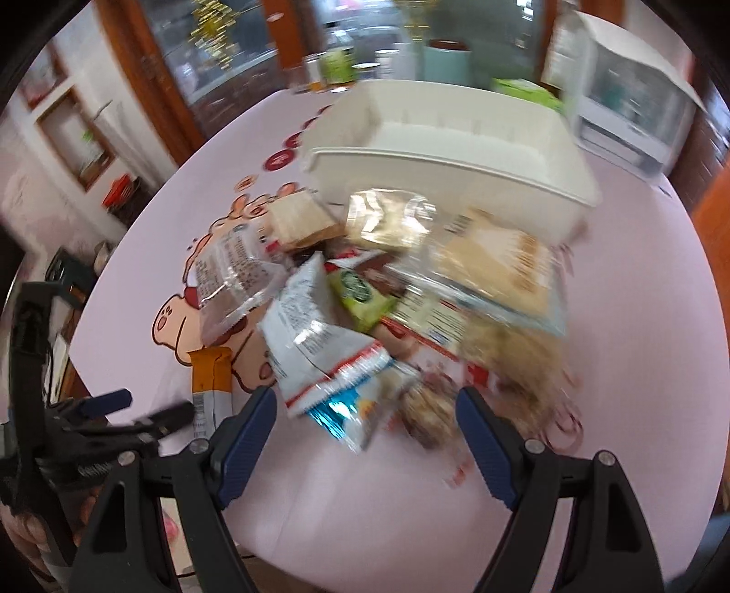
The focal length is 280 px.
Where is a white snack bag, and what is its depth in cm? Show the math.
Pixel: (315, 357)
Edges: (279, 295), (342, 389)
Apparent size = sqrt((342 - 279)^2 + (389 - 295)^2) = 113 px
True size: about 8.5 cm
Distance from the camera = focal length * true size / apparent size = 280 * 8.5 / 113 = 21.1 cm
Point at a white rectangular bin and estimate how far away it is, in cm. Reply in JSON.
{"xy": [455, 145], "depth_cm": 35.5}
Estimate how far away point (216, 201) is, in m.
0.37
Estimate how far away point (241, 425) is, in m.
0.09
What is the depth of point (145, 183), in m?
1.01
